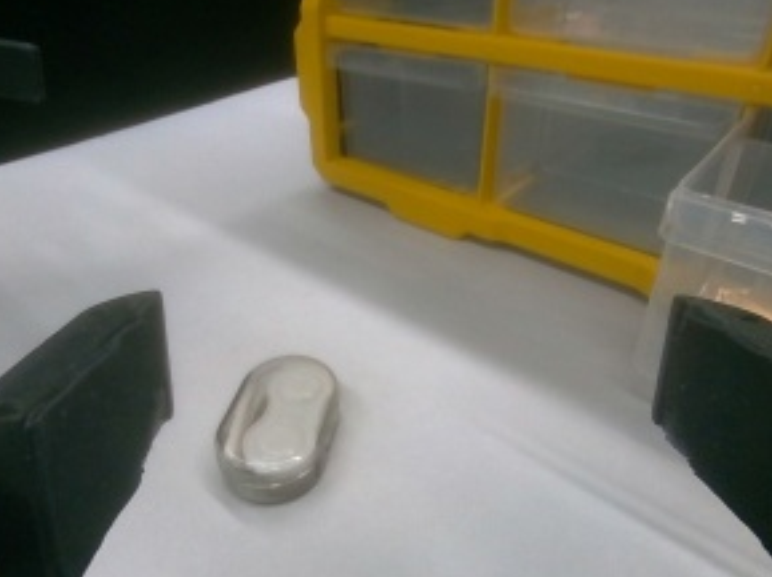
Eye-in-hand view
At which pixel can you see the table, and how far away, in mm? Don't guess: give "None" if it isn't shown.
(x=535, y=375), 262 millimetres

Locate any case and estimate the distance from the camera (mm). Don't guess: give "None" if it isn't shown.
(x=279, y=428), 217 millimetres

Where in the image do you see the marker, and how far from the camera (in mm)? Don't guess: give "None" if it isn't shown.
None

